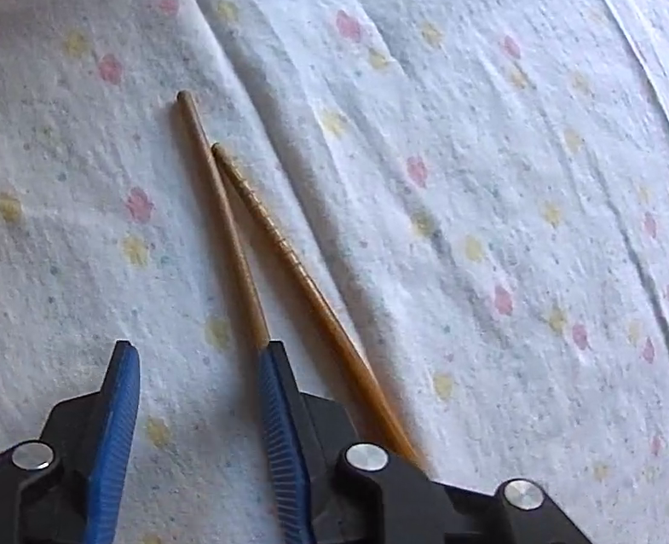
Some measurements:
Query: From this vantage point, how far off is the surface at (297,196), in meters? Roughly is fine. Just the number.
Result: 0.14
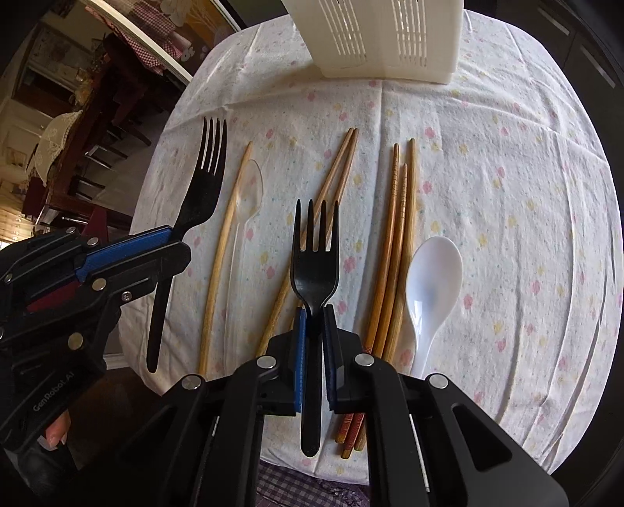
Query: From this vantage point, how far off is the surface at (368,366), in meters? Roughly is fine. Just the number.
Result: 0.08
